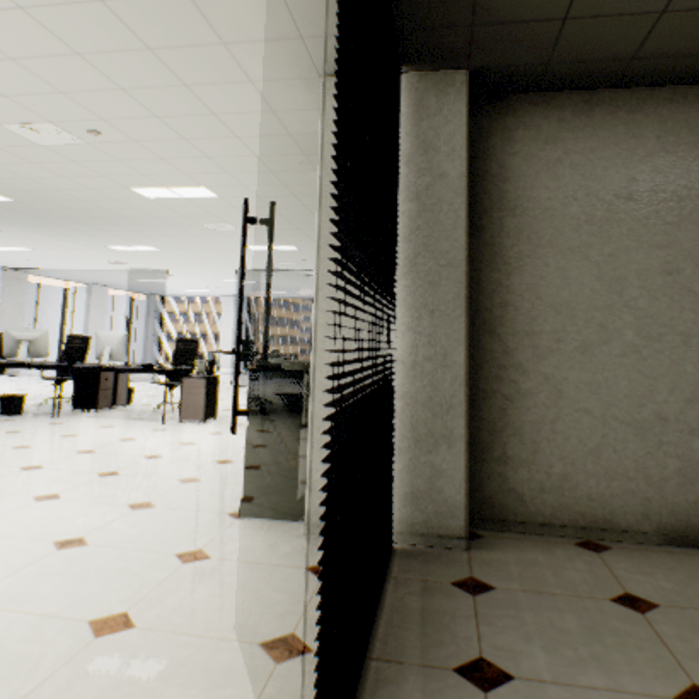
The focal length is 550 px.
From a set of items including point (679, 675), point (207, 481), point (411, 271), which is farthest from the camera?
point (207, 481)

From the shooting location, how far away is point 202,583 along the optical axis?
2.85 metres

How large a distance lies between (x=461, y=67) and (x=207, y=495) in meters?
3.60

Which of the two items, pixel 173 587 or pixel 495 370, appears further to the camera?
pixel 495 370

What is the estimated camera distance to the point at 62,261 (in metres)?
13.5

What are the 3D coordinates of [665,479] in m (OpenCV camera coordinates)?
(2.00, 0.79, 3.61)

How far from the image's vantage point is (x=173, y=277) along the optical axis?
1636cm

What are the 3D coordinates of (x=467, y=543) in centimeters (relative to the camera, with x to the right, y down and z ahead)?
(70, 111, 343)

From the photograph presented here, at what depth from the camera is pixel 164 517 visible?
12.5ft

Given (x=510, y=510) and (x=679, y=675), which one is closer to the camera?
(x=679, y=675)

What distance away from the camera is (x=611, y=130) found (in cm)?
361

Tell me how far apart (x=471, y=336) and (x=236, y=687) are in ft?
8.10

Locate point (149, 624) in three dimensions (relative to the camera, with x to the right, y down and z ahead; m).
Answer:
(-0.84, 1.12, 2.46)

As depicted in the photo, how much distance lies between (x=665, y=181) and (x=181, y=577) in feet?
12.4

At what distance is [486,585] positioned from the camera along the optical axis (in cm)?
294

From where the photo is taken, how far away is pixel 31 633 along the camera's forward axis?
2360mm

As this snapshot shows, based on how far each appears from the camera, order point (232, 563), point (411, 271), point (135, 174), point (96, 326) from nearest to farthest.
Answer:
1. point (232, 563)
2. point (411, 271)
3. point (135, 174)
4. point (96, 326)

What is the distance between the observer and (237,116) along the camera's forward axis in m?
4.24

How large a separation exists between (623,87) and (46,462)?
5753 mm

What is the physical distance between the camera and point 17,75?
362cm

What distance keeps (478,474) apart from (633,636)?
1.40 m

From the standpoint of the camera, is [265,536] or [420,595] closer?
[420,595]

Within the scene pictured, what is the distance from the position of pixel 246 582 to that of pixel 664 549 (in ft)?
8.20
